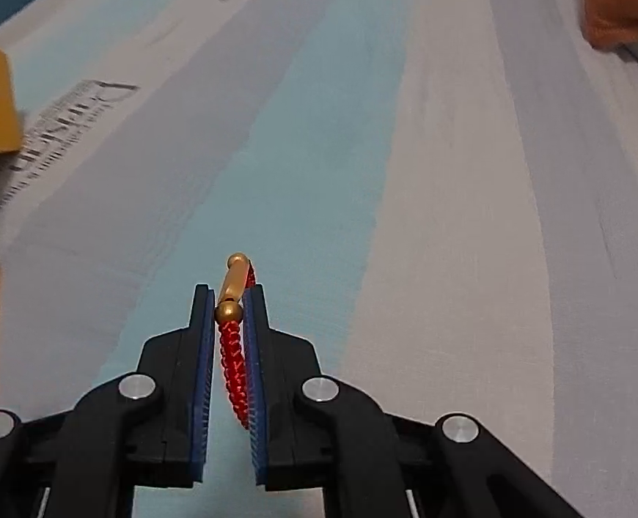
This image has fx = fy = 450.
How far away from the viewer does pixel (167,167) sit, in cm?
40.9
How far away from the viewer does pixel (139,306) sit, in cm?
30.5
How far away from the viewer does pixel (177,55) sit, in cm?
57.6
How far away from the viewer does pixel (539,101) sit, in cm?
51.0
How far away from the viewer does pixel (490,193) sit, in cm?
39.7
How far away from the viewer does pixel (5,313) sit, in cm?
29.3
